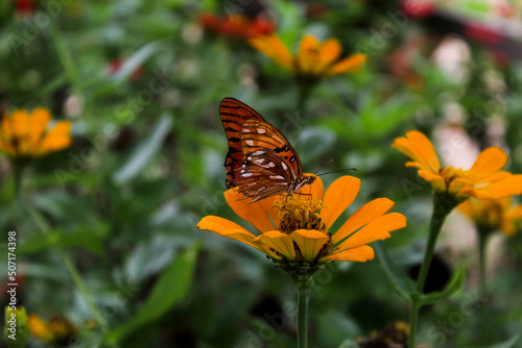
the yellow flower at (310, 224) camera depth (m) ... 0.312
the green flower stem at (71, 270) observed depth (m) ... 0.397
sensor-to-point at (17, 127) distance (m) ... 0.413
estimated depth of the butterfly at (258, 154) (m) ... 0.313
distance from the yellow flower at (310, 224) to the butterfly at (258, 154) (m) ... 0.033
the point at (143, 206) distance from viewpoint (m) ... 0.452
